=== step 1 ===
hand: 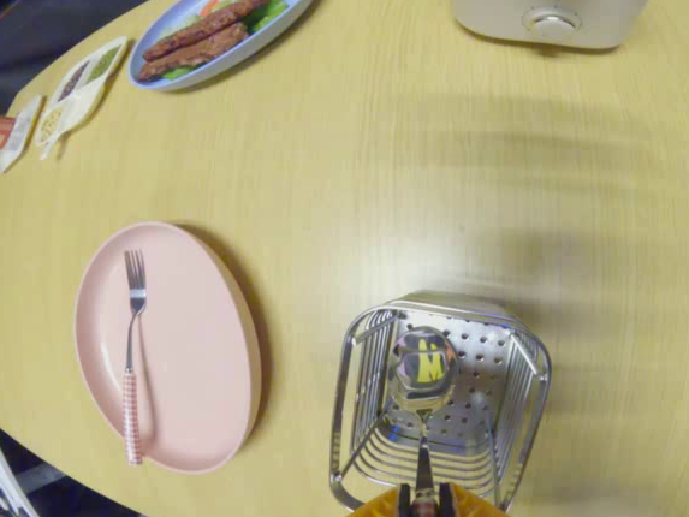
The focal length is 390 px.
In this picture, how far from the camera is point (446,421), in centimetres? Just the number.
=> 21.1
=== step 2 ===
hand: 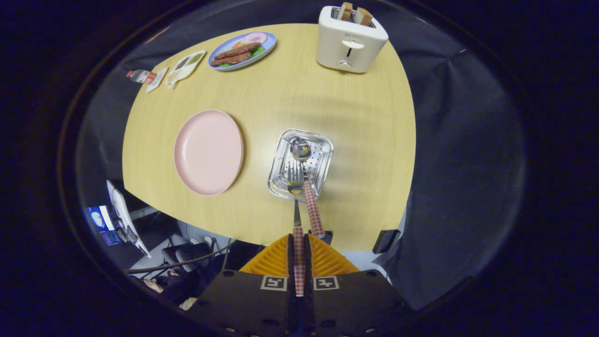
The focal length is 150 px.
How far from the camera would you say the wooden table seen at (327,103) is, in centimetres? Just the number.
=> 28.7
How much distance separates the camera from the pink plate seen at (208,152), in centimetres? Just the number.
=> 29.6
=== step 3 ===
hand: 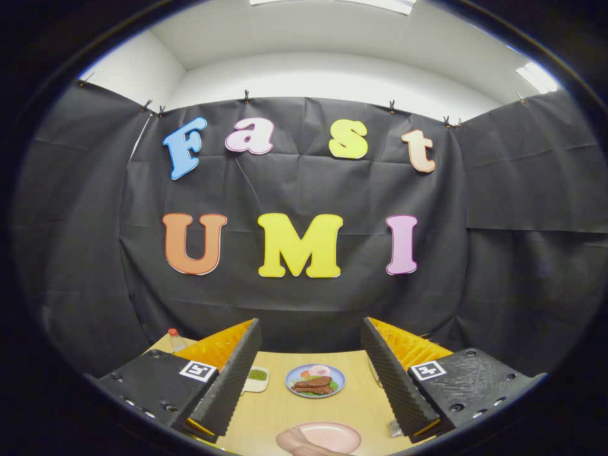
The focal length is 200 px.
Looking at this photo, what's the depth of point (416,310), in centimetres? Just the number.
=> 84.1
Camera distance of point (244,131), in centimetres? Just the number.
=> 84.7
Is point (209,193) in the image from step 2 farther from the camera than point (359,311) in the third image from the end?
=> Yep
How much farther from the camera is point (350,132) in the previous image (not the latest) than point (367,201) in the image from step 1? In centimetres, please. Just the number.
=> 4.4
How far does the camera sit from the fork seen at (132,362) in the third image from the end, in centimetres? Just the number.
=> 29.7
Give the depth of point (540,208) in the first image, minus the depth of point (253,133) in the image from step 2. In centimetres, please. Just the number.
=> -8.4
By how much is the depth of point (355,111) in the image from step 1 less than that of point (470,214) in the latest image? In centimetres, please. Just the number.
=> 56.9
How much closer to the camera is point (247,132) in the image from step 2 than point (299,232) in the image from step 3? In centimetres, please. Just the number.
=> 54.2
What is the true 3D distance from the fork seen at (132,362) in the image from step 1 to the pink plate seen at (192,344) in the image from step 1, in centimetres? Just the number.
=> 8.2
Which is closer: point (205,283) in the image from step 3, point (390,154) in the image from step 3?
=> point (205,283) in the image from step 3
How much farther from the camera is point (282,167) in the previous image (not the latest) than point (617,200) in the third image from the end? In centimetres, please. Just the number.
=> 7.6
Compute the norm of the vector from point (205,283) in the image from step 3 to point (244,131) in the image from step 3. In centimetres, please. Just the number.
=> 81.4
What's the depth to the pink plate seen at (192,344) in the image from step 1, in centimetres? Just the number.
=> 27.7
